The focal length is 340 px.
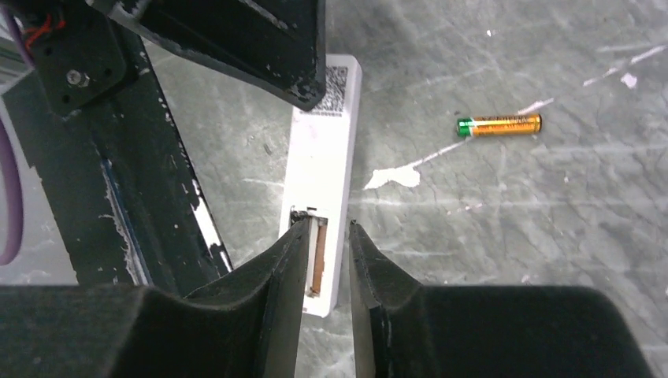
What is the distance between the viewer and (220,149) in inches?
9.09

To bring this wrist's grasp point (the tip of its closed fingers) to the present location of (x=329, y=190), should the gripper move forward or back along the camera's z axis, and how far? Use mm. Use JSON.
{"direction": "forward", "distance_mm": 43}

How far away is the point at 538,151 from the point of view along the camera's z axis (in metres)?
0.188

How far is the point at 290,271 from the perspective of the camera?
0.096 meters

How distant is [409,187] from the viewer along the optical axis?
0.203 metres

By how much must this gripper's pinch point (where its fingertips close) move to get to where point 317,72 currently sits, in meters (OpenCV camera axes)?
(-0.004, -0.065, -0.012)

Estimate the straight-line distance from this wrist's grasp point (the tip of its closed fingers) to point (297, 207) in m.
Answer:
0.051

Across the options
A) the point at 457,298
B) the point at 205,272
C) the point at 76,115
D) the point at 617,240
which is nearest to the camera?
the point at 457,298

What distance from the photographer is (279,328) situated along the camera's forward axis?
8.0 centimetres

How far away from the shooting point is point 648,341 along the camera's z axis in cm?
17.6

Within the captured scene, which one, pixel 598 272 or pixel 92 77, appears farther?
pixel 92 77

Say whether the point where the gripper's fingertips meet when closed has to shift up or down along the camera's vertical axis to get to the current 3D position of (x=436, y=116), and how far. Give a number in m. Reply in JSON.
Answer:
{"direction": "up", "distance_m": 0.060}

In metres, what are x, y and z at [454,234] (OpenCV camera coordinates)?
(0.066, 0.027, 0.197)

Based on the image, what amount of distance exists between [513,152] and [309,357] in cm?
17.4

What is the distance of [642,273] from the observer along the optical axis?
17.6 cm

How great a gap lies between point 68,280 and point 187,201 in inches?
4.48

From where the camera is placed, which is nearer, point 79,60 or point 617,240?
point 617,240

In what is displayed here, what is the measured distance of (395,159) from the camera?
20.5cm

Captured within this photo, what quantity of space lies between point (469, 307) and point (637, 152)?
8.14 inches

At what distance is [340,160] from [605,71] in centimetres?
15.0

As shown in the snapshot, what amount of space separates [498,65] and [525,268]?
11.5 centimetres

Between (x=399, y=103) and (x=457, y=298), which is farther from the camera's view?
(x=399, y=103)

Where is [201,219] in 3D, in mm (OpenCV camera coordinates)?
(-95, 22, 232)

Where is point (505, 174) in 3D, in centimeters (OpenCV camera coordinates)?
(9.3, -0.7, 19.2)

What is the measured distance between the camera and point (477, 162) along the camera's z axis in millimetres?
195

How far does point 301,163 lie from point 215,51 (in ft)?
0.300

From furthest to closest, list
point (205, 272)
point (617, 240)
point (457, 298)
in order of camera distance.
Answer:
point (205, 272) > point (617, 240) > point (457, 298)
